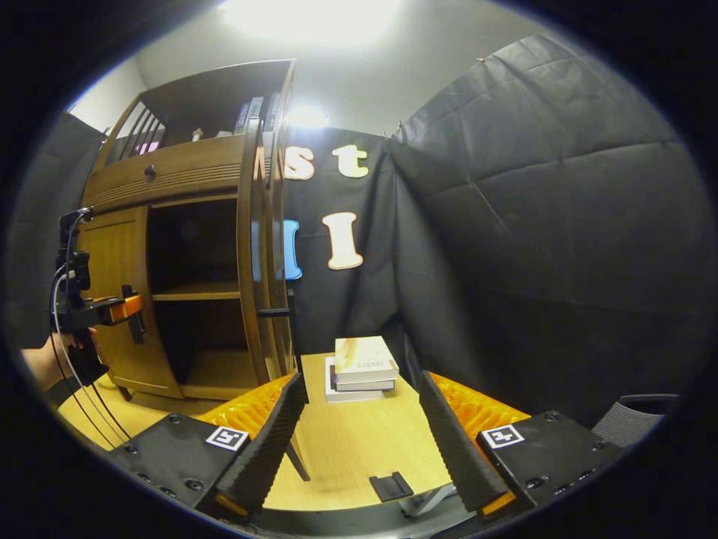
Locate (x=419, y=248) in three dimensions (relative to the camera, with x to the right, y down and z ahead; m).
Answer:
(0.268, -0.108, 1.043)

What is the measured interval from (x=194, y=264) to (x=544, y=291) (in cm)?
104.0

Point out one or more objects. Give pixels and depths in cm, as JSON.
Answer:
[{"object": "pale counter", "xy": [360, 442], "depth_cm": 42.0}]

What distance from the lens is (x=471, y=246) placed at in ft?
2.368

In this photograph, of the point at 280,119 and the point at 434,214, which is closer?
the point at 280,119

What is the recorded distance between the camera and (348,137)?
1.321 metres

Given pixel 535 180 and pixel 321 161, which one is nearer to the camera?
pixel 535 180

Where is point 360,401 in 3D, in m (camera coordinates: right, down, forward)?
(0.002, 0.433, 0.601)

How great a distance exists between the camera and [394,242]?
4.006 ft

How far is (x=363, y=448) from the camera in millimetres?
398

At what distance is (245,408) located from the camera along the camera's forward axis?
8.9cm

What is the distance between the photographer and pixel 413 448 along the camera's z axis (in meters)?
0.380

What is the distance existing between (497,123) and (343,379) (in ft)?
3.188

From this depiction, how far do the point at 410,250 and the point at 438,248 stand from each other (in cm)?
18.2

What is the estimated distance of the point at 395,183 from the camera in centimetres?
125.6

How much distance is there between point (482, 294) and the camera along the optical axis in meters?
0.699

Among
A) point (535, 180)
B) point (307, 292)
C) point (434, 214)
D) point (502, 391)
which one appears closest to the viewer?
point (535, 180)

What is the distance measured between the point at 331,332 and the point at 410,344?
41.2cm
